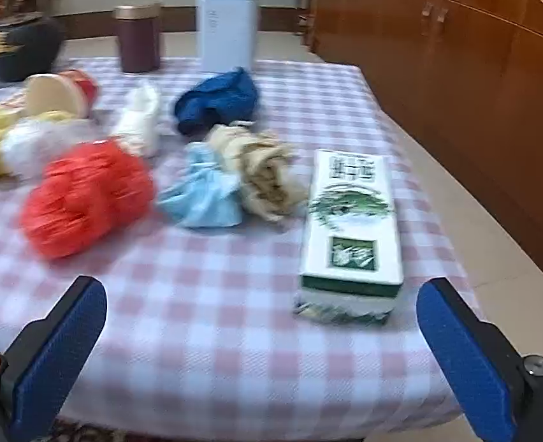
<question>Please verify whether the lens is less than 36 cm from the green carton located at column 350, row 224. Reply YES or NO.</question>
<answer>YES</answer>
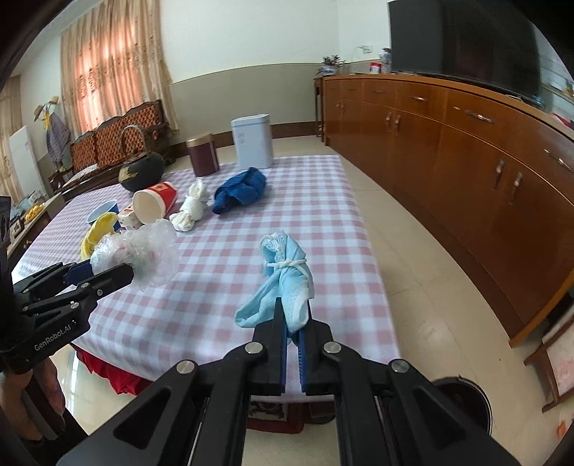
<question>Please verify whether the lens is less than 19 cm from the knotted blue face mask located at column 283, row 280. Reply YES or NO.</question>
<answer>YES</answer>
